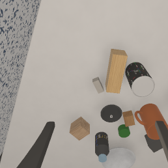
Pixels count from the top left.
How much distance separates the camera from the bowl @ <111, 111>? 65.4 cm.
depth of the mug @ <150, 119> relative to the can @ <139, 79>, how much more 9.9 cm.
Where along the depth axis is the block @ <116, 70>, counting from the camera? 52.1 cm.
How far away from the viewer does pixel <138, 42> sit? 53.9 cm.
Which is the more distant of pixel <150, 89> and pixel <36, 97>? Pixel <36, 97>.
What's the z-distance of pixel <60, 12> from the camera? 52.0 cm.
